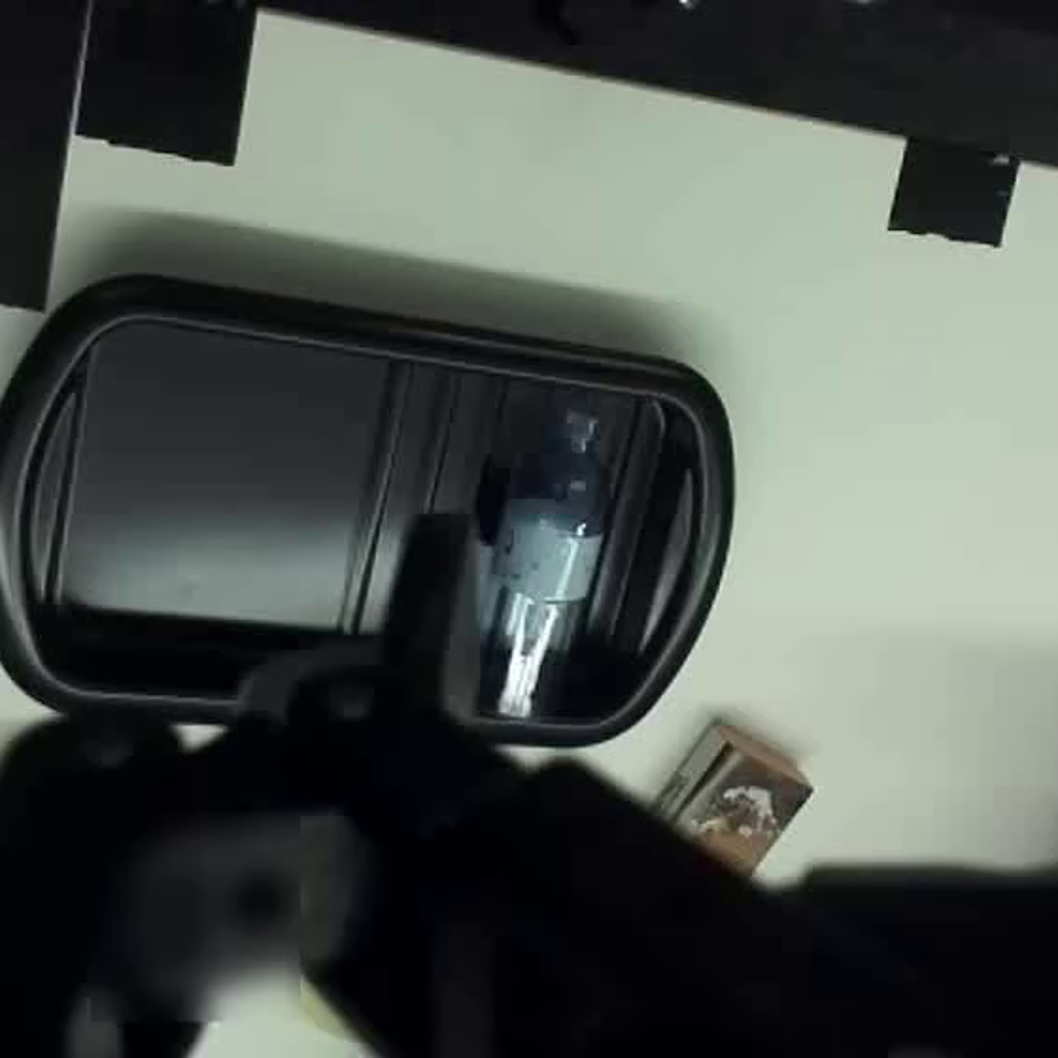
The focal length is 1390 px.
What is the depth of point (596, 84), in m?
0.473
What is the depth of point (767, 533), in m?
0.545
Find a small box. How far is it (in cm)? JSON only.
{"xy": [733, 796], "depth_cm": 53.8}
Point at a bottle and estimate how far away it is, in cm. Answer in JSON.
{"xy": [548, 535], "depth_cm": 48.1}
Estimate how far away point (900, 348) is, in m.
0.536
